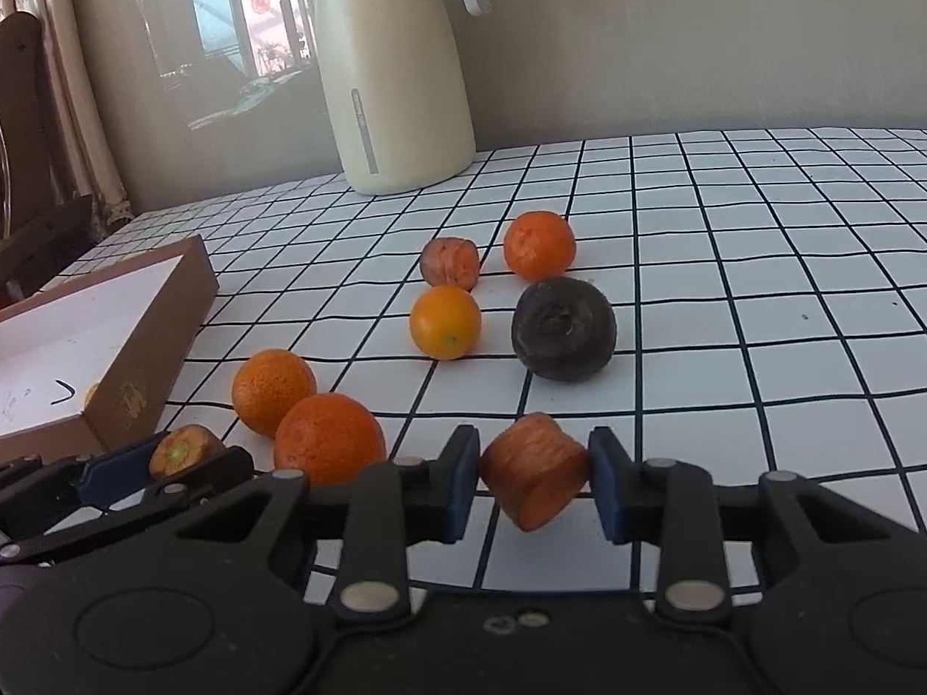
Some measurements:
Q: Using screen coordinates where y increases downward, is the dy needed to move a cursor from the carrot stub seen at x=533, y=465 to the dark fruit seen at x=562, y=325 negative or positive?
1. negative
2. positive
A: 1. negative
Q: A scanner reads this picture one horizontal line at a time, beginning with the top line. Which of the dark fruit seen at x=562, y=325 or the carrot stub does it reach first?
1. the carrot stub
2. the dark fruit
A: 2. the dark fruit
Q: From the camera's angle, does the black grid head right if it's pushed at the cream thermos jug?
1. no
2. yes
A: 1. no
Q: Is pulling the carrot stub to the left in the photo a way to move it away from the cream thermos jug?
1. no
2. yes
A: 1. no
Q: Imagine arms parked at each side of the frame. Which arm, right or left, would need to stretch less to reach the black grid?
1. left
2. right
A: 2. right
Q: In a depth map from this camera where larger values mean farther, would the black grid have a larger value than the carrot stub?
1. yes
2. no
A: 1. yes
